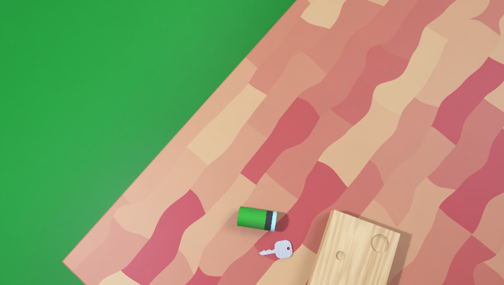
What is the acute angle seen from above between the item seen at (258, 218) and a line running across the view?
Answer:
9°.
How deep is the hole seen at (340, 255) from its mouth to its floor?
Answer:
0.003 m.
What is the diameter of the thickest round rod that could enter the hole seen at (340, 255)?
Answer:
0.012 m.
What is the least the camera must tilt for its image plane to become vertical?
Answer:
76°.
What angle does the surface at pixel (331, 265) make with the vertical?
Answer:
90°.
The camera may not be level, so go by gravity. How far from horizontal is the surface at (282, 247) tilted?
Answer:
0°.
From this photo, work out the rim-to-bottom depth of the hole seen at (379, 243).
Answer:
0.004 m.
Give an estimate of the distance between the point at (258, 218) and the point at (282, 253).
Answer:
0.058 m.
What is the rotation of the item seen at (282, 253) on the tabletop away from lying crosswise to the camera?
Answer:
9°.
